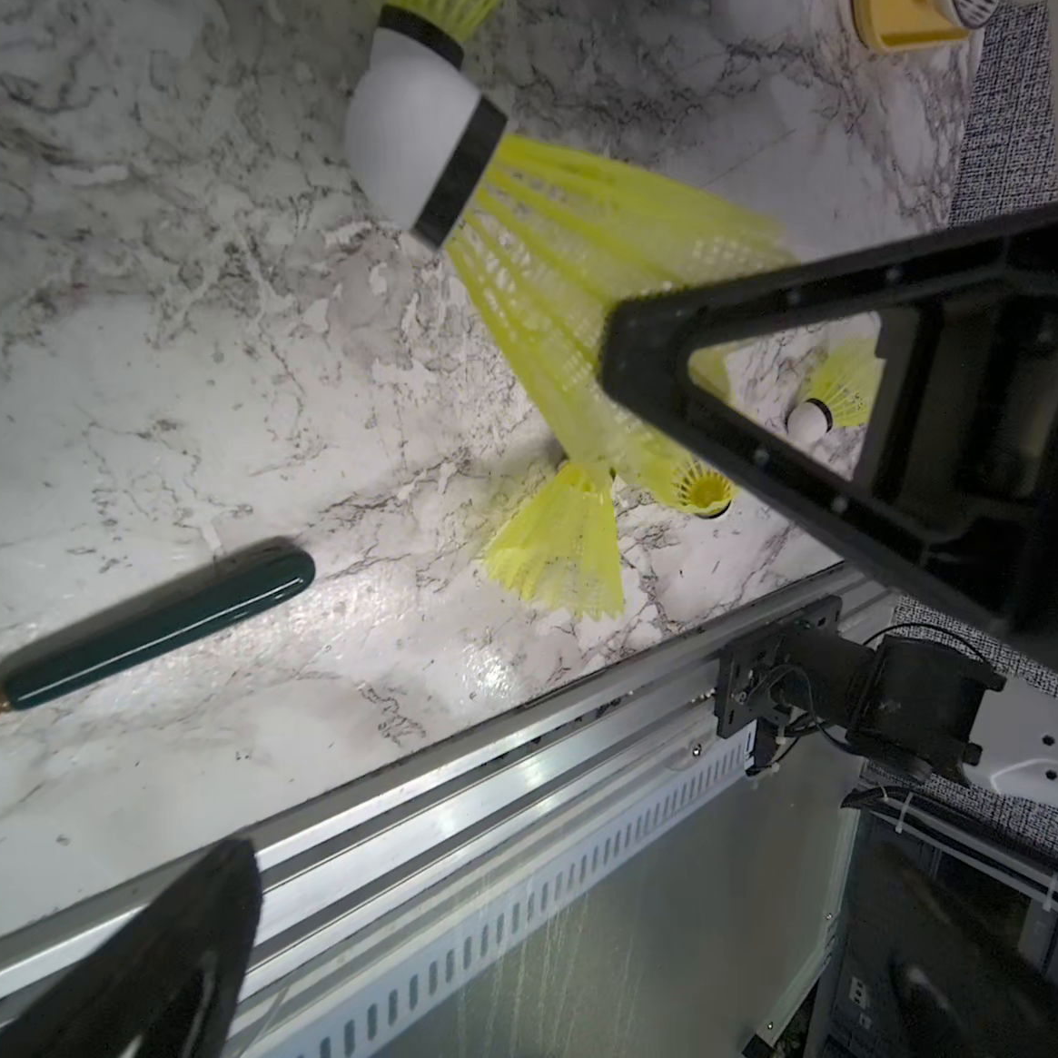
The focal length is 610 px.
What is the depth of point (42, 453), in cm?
15.6
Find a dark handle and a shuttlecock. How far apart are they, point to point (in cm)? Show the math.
Dark handle: pixel (280, 575), depth ~ 19.6 cm
Shuttlecock: pixel (552, 556), depth ~ 23.2 cm
Offset across the image ~ 8.9 cm
Depth offset = 23.2 - 19.6 = 3.6 cm
Straight-line distance = sqrt(offset across the image**2 + depth offset**2) = sqrt(8.9**2 + 3.6**2) = 9.6 cm
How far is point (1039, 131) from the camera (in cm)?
58.2
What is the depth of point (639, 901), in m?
0.43
